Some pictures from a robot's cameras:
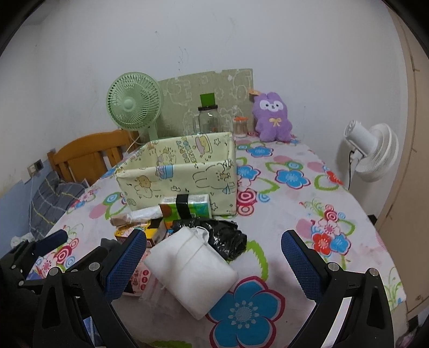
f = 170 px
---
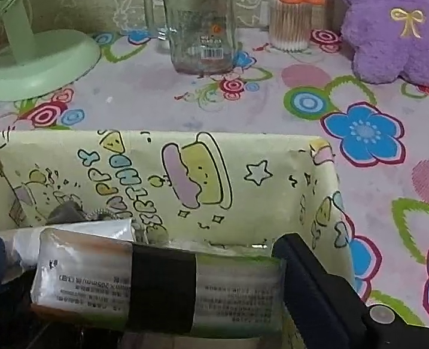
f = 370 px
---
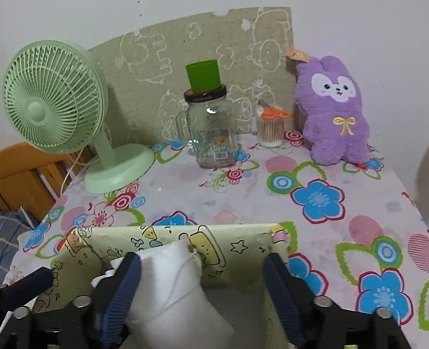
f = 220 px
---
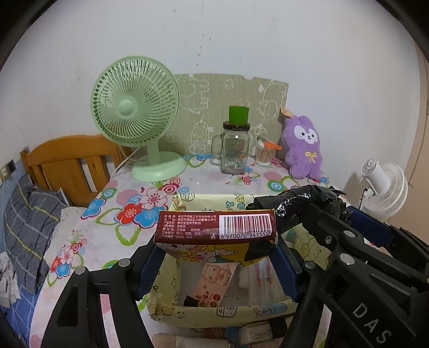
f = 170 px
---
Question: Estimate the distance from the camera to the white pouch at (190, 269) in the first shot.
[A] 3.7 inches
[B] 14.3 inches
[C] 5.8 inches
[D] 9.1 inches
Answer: [C]

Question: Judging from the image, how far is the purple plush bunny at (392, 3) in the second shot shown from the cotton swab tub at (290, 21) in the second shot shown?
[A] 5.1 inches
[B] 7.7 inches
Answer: [A]

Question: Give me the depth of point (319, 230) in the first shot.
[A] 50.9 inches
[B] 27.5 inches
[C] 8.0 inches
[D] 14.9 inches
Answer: [C]

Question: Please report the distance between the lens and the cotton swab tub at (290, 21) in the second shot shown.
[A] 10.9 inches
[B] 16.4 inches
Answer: [B]

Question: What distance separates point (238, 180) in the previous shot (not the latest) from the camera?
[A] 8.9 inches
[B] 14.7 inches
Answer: [B]

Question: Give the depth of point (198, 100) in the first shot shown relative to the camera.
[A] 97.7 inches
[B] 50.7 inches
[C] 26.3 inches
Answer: [C]

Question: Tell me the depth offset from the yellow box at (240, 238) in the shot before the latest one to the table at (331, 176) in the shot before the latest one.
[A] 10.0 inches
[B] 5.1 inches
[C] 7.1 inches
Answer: [C]

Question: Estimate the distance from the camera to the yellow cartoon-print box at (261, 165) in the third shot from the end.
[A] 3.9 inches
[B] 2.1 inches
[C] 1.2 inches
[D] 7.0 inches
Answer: [D]

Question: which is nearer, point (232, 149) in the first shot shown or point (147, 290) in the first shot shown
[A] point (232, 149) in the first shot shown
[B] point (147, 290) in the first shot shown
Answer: [B]

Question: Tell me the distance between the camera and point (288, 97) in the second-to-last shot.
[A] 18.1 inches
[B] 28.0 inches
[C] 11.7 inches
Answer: [A]

